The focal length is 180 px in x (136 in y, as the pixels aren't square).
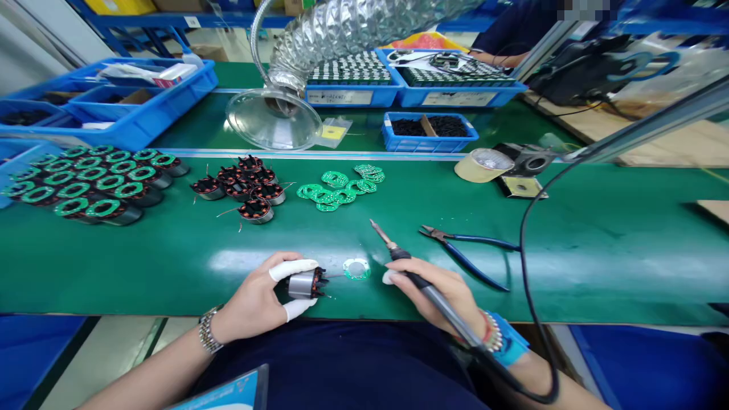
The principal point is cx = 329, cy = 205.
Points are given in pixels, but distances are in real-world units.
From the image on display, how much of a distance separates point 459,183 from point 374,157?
7.85 inches

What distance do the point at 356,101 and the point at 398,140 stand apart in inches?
10.93

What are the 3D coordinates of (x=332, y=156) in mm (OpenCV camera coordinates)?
(8, -156, 432)

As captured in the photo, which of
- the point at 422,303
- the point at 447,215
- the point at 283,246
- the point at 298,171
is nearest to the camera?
the point at 422,303

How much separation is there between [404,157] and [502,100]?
1.564 ft

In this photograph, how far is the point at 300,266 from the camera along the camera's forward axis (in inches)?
8.20

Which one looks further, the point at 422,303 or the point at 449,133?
the point at 449,133

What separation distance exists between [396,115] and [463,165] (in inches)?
9.50

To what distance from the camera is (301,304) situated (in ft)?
0.691

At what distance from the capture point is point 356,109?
0.607 metres

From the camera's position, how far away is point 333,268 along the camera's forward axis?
0.275m

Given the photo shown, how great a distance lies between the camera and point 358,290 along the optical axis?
255mm

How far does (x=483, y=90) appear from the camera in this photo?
0.537 m

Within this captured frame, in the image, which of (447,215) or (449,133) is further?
(449,133)

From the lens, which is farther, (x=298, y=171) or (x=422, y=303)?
(x=298, y=171)

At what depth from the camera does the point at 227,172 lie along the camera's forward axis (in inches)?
14.06

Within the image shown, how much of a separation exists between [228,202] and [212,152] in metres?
0.201

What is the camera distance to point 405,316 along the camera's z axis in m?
0.237

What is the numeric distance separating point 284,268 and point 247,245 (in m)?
0.142

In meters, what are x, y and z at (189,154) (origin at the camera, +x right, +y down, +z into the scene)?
(-0.330, -0.158, 0.422)

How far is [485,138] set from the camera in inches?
30.35

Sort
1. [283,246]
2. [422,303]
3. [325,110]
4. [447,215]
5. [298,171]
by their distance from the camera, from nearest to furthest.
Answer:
[422,303]
[283,246]
[447,215]
[298,171]
[325,110]

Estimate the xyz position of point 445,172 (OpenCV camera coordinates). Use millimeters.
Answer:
(266, -98, 406)
